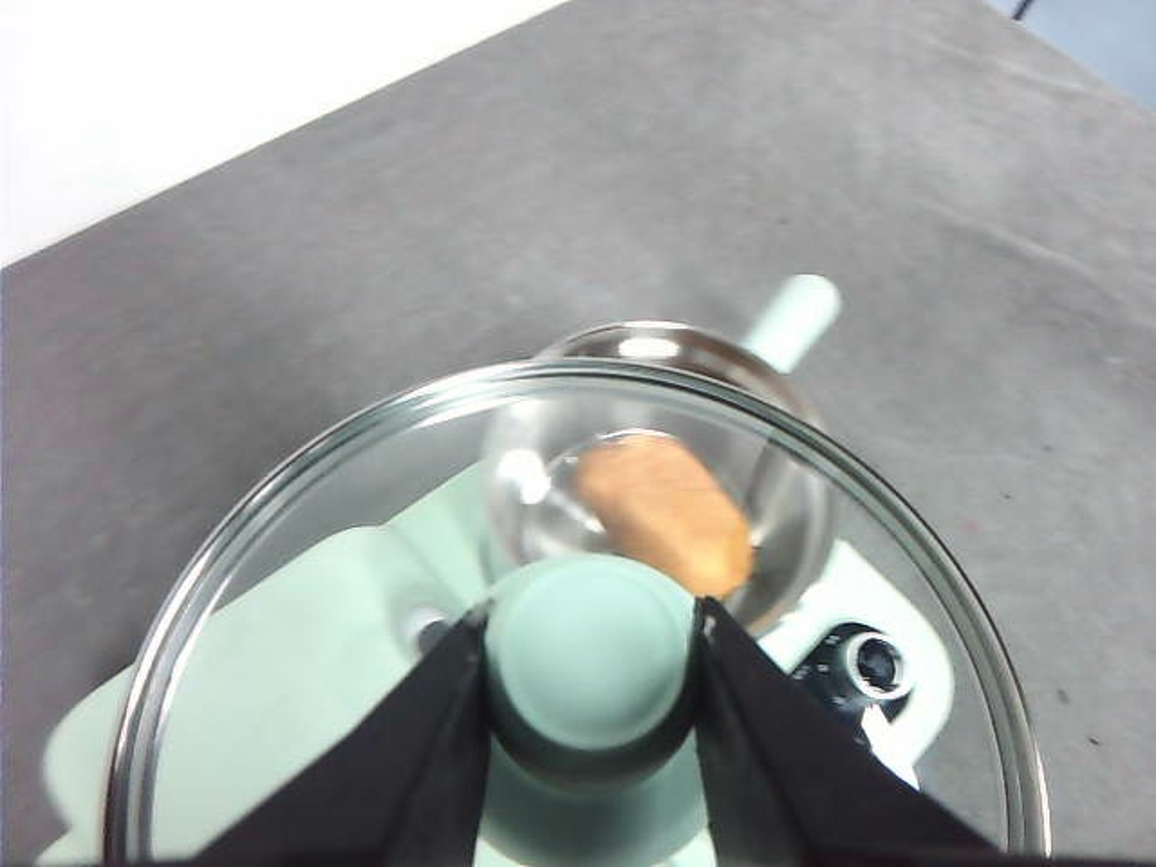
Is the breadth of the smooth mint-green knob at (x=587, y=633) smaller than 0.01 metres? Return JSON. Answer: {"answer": false}
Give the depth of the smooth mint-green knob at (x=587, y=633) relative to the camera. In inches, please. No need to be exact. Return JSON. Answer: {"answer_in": 4}
